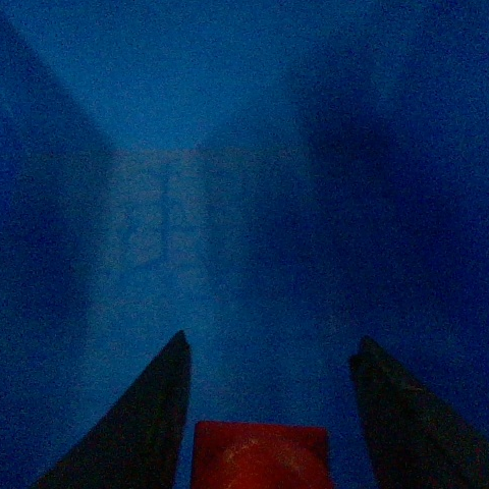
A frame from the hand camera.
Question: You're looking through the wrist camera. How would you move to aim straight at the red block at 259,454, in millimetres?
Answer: left: 4, then down: 2

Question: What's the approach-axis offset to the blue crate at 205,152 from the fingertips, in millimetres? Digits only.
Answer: 278

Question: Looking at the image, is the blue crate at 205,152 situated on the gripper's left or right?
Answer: left

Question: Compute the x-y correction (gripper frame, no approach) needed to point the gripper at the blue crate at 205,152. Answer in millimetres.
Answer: left: 39, then down: 33

